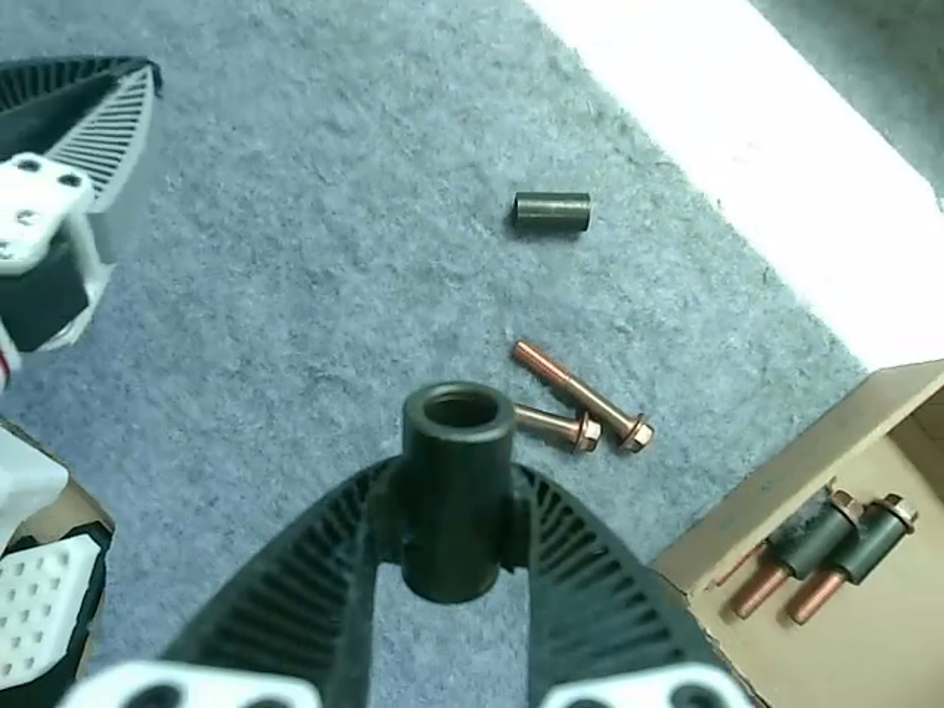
**Question:** What's farther from the viewpoint: the box at x=767, y=509 or the sleeve at x=457, y=443?
1) the sleeve 2) the box
**Answer:** 2)

**Question:** Looking at this picture, how long is the sleeve at x=457, y=443?
1) 75 mm 2) 37 mm 3) 304 mm 4) 151 mm
**Answer:** 2)

**Question:** For my lab report, what is the width of the sleeve at x=457, y=443?
**Answer:** 19 mm.

